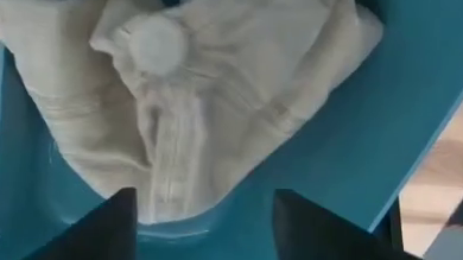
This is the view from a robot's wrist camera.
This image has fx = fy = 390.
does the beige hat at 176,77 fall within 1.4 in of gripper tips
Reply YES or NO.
NO

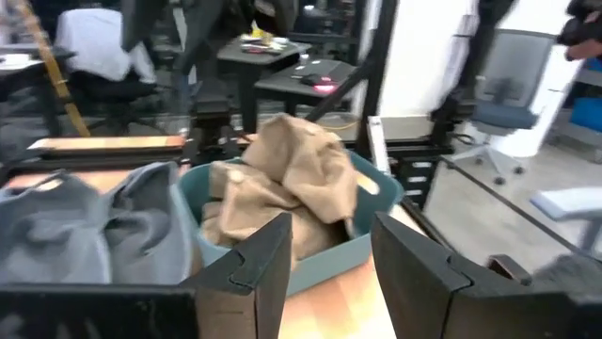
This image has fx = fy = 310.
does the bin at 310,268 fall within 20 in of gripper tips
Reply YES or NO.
YES

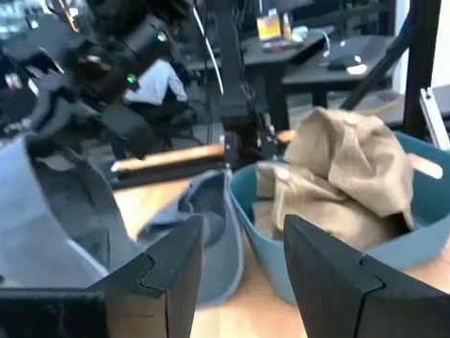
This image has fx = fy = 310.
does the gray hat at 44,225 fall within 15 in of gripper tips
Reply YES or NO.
YES

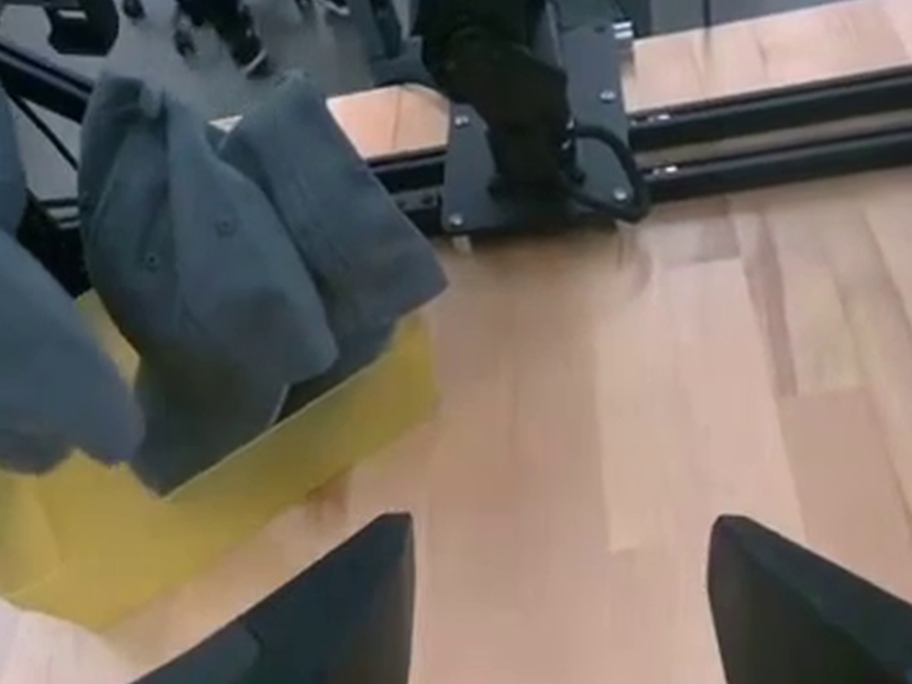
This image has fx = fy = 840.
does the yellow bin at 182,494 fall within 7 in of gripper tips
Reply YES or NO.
NO

